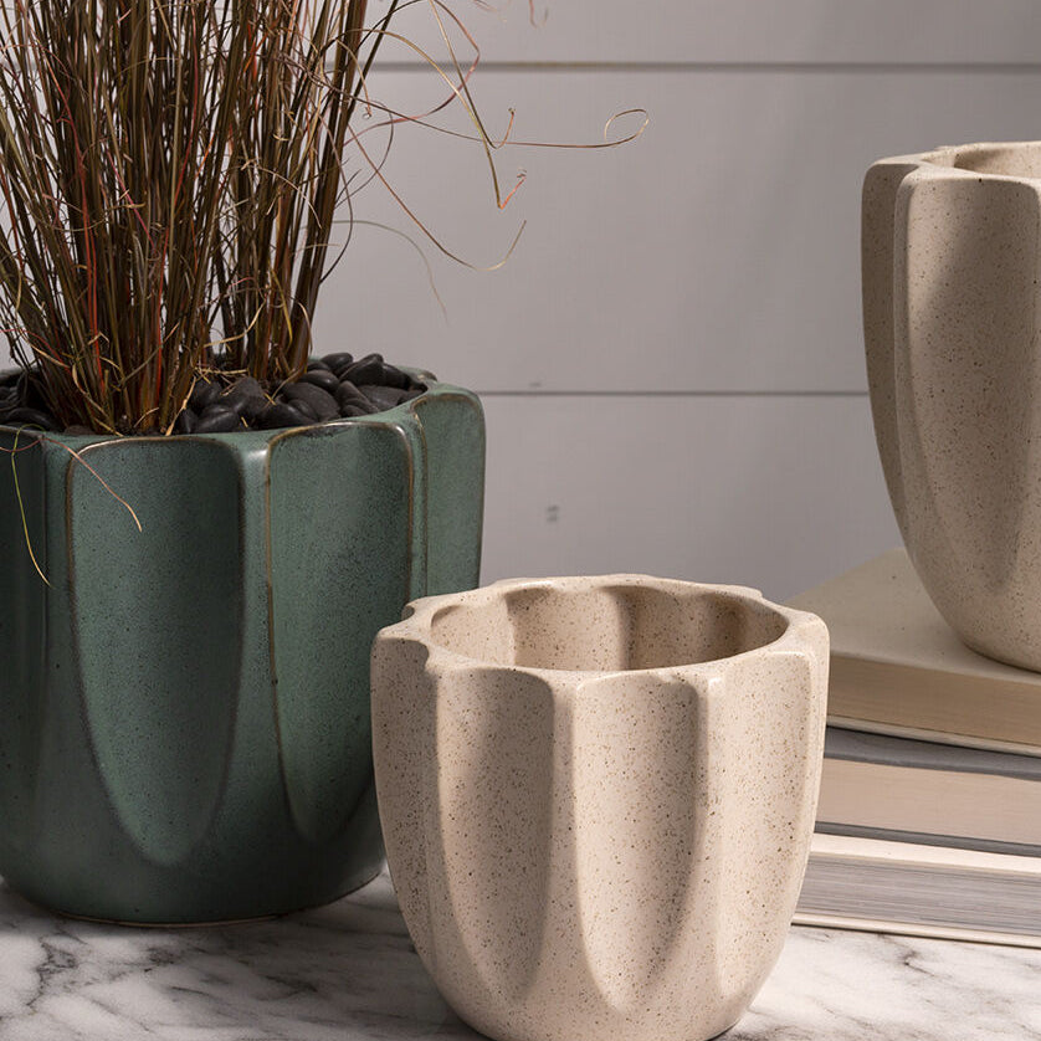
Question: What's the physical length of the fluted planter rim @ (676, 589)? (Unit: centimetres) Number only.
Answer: 12.3

